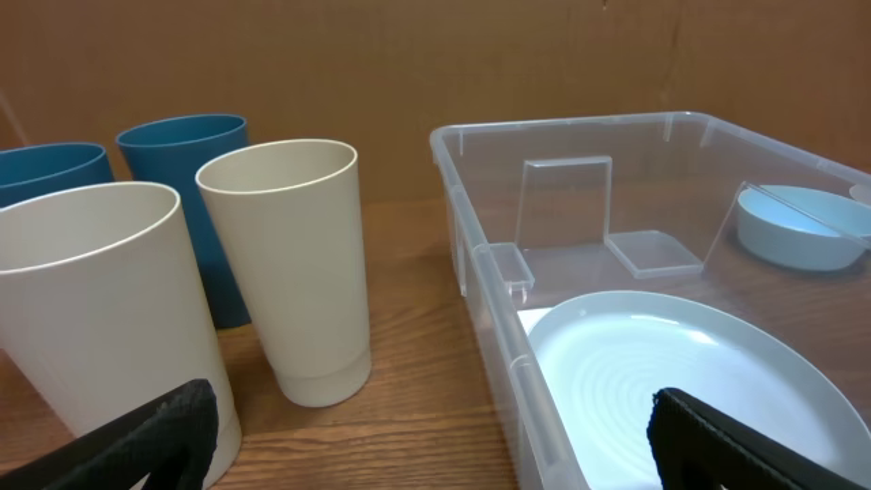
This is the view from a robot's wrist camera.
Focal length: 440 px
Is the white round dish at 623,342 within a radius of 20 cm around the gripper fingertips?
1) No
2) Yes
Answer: 1)
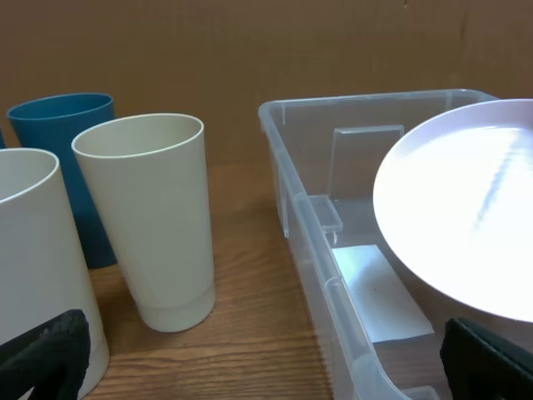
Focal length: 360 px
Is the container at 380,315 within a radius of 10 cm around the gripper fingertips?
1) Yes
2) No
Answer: 2)
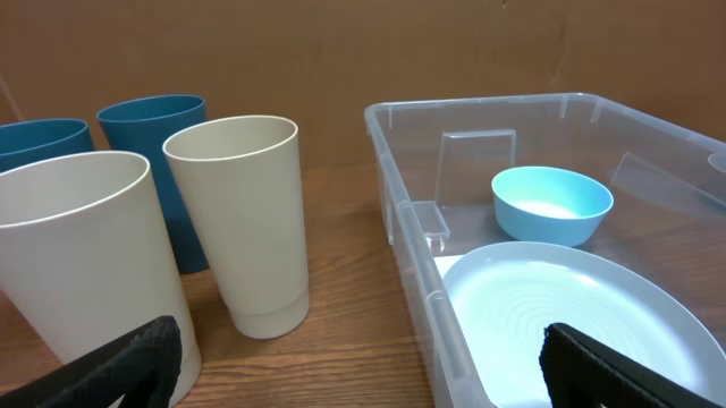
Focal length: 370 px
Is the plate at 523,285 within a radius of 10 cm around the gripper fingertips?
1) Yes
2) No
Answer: 2)
